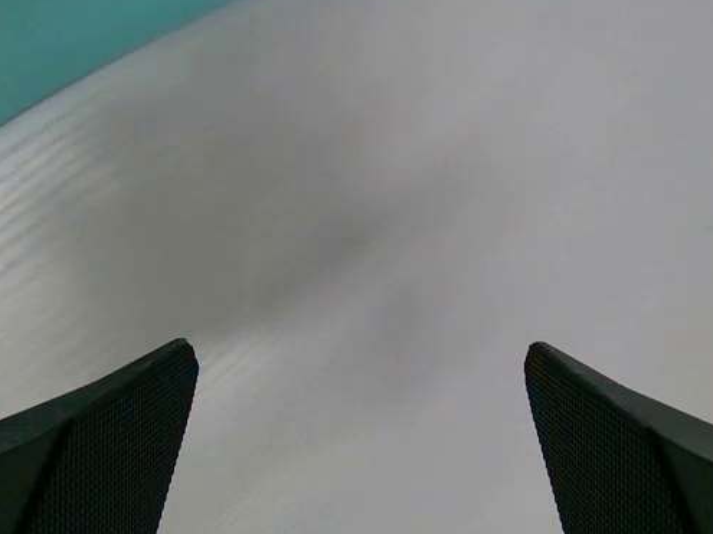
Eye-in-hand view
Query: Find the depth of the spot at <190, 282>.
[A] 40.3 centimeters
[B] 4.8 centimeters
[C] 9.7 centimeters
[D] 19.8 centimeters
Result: [D]
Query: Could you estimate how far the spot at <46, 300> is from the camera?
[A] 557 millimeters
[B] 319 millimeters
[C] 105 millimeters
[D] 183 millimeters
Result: [D]
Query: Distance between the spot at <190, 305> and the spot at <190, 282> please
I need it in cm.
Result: 0.8 centimeters.
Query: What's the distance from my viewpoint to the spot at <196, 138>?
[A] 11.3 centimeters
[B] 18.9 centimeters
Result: [B]
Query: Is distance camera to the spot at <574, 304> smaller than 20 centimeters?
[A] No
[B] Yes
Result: [A]
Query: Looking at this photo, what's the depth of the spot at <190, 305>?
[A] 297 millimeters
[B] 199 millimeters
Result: [B]
